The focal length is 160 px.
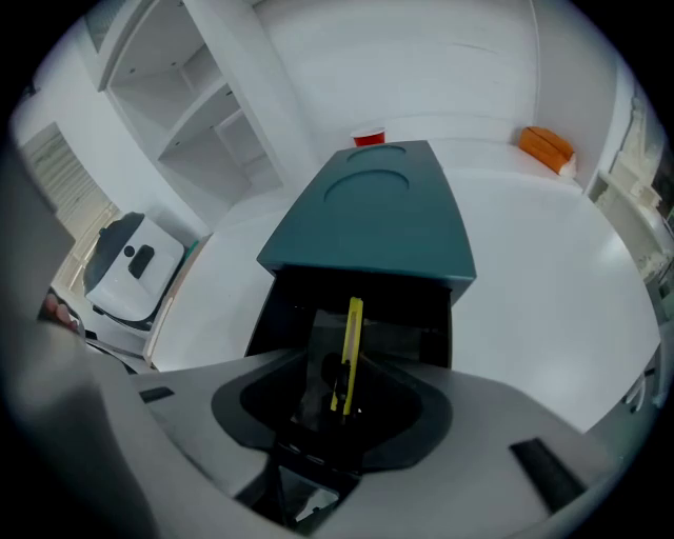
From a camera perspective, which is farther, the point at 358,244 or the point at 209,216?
the point at 209,216

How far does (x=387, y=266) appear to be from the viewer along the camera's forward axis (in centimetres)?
8.2

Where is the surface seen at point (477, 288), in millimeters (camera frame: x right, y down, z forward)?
(133, 21, 122)

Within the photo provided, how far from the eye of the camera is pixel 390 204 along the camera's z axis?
10.9 centimetres

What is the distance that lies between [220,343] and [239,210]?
35.7cm

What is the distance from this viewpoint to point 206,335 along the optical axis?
0.636 ft

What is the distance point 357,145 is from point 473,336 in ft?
1.07

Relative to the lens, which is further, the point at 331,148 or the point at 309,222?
the point at 331,148

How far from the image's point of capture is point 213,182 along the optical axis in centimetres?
33.9

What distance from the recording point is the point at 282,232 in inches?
5.05

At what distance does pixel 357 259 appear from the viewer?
90 mm

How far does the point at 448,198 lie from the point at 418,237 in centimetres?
4.8

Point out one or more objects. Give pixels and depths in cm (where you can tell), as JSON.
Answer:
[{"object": "black tray", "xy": [290, 306], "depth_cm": 14.1}, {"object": "knife", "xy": [355, 327]}, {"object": "teal box", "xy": [369, 222], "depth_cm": 10.5}, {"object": "white table", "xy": [548, 275]}]

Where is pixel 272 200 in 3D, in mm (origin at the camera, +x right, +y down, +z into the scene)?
(-158, -161, 349)

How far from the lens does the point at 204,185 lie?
31.6cm

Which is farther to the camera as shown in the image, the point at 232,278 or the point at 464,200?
the point at 232,278

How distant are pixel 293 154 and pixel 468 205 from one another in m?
0.30

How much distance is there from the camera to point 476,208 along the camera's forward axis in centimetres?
16.7
